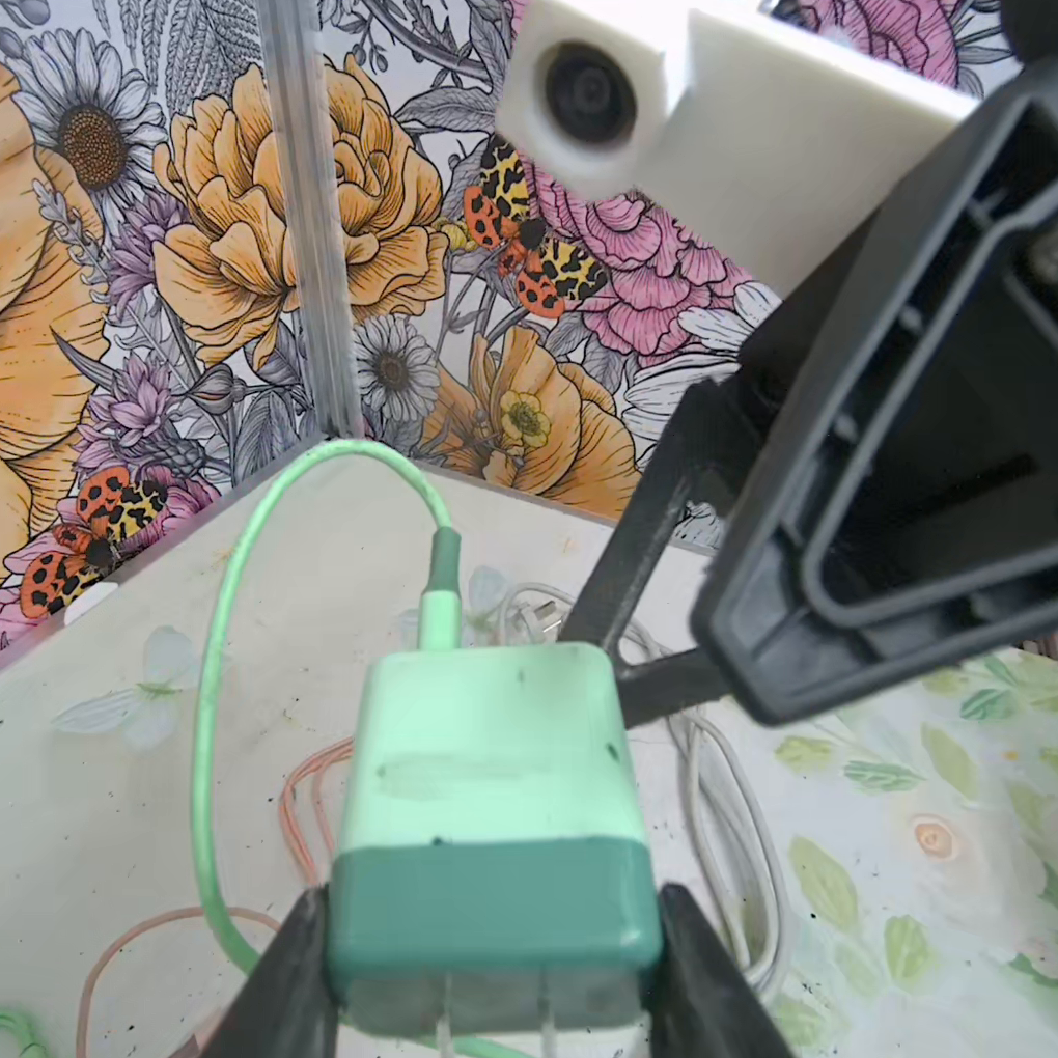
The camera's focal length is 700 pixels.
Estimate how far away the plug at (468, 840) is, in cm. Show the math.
Real size ≈ 3.9 cm
Opposite edges: (338, 848), (643, 831)
Size in the image = √((643 − 338)² + (848 − 831)²) = 305 px
Depth = focal length × real size ÷ size in the image = 700 × 3.9 ÷ 305 = 9.0 cm
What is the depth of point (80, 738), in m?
0.474
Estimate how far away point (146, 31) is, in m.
0.541
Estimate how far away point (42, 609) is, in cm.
58.7
